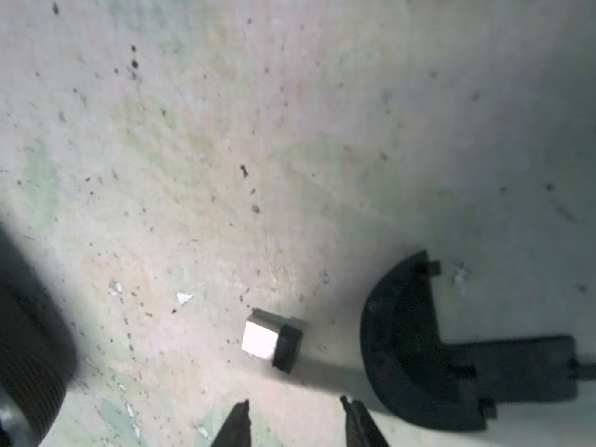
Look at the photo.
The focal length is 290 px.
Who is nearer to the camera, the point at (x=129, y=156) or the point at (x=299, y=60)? The point at (x=299, y=60).
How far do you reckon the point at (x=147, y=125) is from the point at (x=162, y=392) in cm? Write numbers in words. Ten centimetres.
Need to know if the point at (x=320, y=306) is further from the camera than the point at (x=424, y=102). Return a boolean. True
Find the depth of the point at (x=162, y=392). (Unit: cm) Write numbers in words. Twelve centimetres.
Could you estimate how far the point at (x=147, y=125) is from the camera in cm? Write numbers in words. Nine centimetres.
